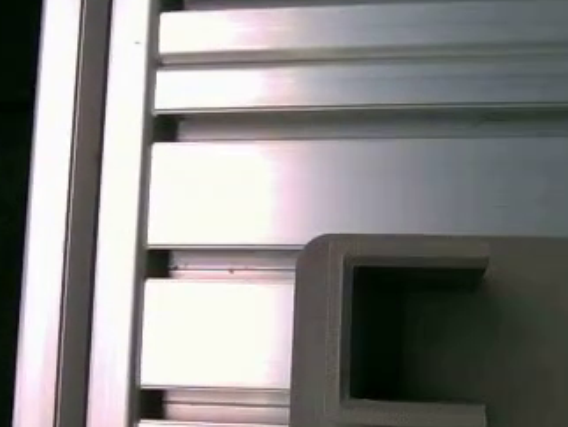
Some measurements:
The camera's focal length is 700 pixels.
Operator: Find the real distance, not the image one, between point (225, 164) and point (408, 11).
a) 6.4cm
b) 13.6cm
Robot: a
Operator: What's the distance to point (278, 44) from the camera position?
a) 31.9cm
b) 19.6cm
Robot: b
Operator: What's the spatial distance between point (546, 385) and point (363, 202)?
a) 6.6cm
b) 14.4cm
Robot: a
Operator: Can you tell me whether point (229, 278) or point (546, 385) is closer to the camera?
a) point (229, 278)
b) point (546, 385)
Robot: b
